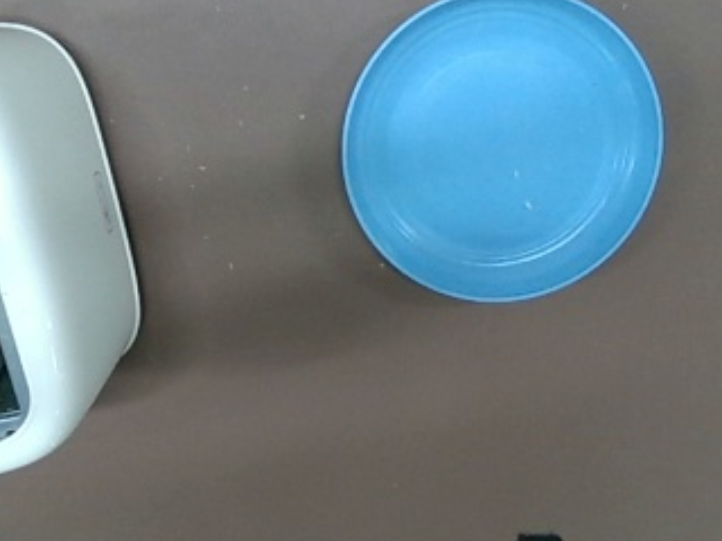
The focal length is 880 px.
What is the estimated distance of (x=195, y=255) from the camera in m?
0.577

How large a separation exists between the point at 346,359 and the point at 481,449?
118 millimetres

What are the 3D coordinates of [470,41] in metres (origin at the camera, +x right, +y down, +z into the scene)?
(0.067, -0.140, 0.532)

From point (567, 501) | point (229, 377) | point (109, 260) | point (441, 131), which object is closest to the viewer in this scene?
point (109, 260)

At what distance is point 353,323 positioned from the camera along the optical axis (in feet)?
1.957

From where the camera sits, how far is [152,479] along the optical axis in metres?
0.628

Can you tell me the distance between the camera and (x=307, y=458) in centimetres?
62.7

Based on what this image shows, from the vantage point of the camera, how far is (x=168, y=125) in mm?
550

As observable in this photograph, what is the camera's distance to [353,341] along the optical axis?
1.970 ft

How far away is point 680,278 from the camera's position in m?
0.596

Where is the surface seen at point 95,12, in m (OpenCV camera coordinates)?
(-0.165, -0.160, 0.526)

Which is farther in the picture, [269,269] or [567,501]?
[567,501]

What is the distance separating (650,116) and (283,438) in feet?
1.068

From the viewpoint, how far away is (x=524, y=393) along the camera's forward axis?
618mm

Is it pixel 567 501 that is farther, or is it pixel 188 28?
pixel 567 501

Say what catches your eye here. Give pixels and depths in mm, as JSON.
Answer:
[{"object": "white toaster", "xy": [25, 122], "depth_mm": 423}, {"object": "empty blue plate", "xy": [499, 140], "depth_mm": 555}]

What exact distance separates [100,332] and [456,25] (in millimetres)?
277

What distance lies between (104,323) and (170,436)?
0.501 feet
